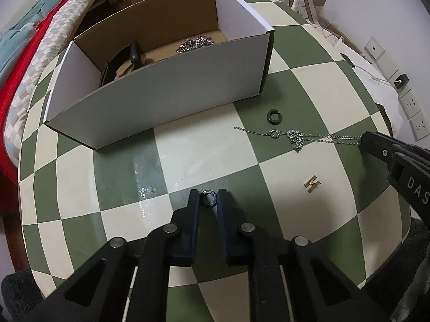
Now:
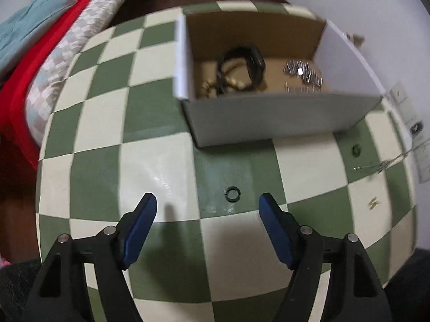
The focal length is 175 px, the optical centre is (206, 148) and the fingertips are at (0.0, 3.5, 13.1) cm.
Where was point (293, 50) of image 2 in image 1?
[195, 27]
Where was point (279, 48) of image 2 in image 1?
[178, 31]
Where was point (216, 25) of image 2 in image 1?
[111, 31]
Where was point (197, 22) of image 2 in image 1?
[88, 36]
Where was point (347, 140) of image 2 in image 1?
[258, 106]
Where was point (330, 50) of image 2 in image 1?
[224, 10]
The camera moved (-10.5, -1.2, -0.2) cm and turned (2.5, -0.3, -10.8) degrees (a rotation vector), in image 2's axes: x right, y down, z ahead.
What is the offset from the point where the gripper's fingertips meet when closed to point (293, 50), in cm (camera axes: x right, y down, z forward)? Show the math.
In image 1: (195, 27)
Lens distortion: too large to triangulate
Estimated depth ≈ 18.0 cm
Right of the camera ≈ 11.3 cm
Down from the camera ≈ -12.8 cm
From the fingertips = (right, down, depth) − fingertips = (11.3, -12.8, 18.0) − (0.0, 3.5, 13.1) = (11.3, -16.3, 4.9) cm
Between the fingers? no
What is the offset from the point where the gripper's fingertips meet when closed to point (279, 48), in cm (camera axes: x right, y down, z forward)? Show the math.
In image 1: (178, 31)
Lens distortion: too large to triangulate
Estimated depth ≈ 18.0 cm
Right of the camera ≈ 9.2 cm
Down from the camera ≈ -12.7 cm
From the fingertips = (right, down, depth) − fingertips = (9.2, -12.7, 18.0) − (0.0, 3.5, 13.1) = (9.2, -16.2, 4.9) cm
Between the fingers? no
